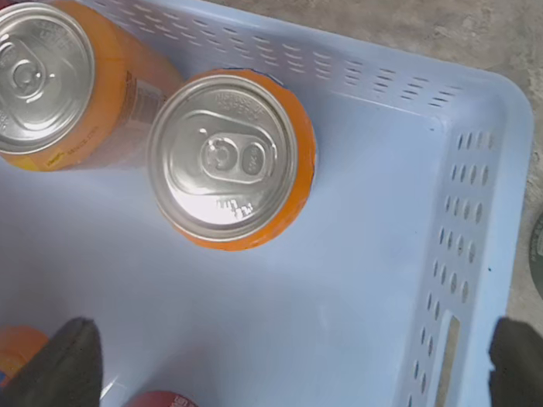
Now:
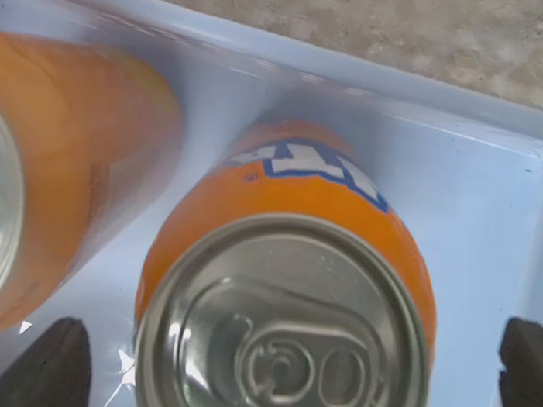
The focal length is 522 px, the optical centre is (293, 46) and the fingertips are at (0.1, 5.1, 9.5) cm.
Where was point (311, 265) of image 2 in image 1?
[239, 104]
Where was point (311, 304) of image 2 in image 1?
[238, 124]
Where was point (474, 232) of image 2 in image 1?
[394, 175]
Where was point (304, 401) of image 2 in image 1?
[232, 172]
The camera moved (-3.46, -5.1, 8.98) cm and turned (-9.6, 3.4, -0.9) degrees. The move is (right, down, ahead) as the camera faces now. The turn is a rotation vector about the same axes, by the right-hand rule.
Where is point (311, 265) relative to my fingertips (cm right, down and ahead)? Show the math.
Same point in image 1: (239, 104)
Lens distortion: small
Corrected for the turn = (239, 104) rotated by (9.6, -3.4, 0.9) degrees = (207, 15)
Shift in y = 15 - 265 = -250 px
Pixels from centre = 15 - 46 = -31 px
Depth = (focal length × move down - pixels from centre × move ahead) / shift = (522 × (-5.1) - (-31) × 8.98) / (-250) = (-2662.2 - (-278.38)) / (-250) = -2383.82 / (-250) = 9.5 cm
Right of the camera ≈ 0.3 cm
Down from the camera ≈ 3.7 cm
Offset = (right, down, depth) - fingertips = (0.3, 3.7, 9.5) - (0.1, 5.1, 9.5) = (0.2, -1.4, 0.0) cm
Between the fingers? maybe
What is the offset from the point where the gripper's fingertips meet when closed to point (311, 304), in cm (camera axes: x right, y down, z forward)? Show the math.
Same point in image 1: (238, 124)
Lens distortion: small
Corrected for the turn = (238, 124) rotated by (9.6, -3.4, 0.9) degrees = (207, 35)
Shift in y = 35 - 304 = -269 px
Pixels from centre = 35 - 46 = -11 px
Depth = (focal length × move down - pixels from centre × move ahead) / shift = (522 × (-5.1) - (-11) × 8.98) / (-269) = (-2662.2 - (-98.78)) / (-269) = -2563.42 / (-269) = 9.5 cm
Right of the camera ≈ 0.3 cm
Down from the camera ≈ 4.4 cm
Offset = (right, down, depth) - fingertips = (0.3, 4.4, 9.5) - (0.1, 5.1, 9.5) = (0.2, -0.7, 0.0) cm
Between the fingers? yes
